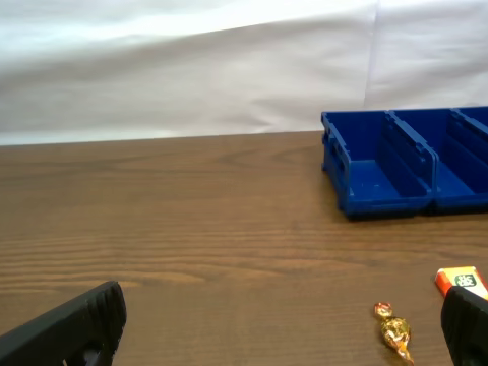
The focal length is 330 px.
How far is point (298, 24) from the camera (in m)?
0.516
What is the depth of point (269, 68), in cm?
55.0
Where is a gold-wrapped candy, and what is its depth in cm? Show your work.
Pixel: (395, 328)
Endpoints: (384, 337), (410, 329)
Size in pixels = sqrt((410 - 384)**2 + (337 - 329)**2) = 27 px
Real size ~ 2.2 cm
Distance from the camera = focal length * real size / size in pixels = 330 * 2.2 / 27 = 26.9 cm
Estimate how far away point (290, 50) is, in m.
0.535
